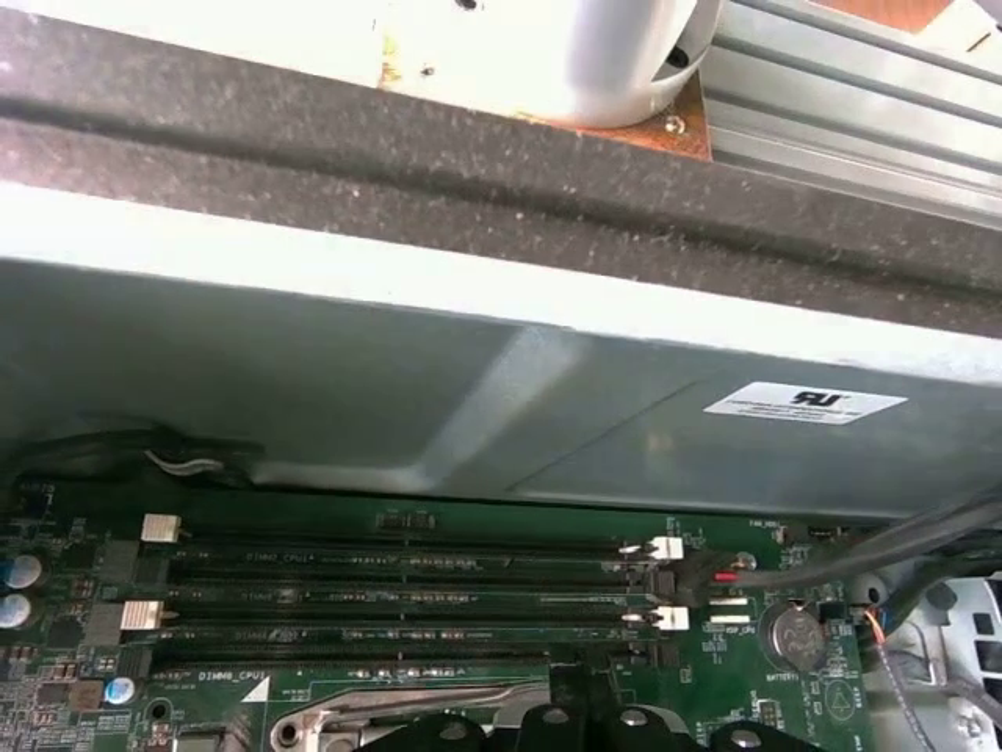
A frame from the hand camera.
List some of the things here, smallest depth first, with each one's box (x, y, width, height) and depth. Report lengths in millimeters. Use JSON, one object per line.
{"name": "black cable bundle", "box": [734, 484, 268, 105], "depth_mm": 142}
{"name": "green motherboard", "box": [0, 481, 874, 271], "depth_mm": 157}
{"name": "black memory slot", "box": [153, 642, 397, 29], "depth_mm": 158}
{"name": "black memory slot", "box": [168, 602, 457, 23], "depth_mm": 161}
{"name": "black memory slot", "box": [172, 545, 456, 25], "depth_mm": 166}
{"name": "black memory slot", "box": [153, 624, 506, 37], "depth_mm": 168}
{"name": "black memory slot", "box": [191, 530, 431, 31], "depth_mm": 169}
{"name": "black memory slot", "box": [152, 645, 398, 33], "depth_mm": 175}
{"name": "black memory slot", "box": [169, 572, 474, 31], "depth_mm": 178}

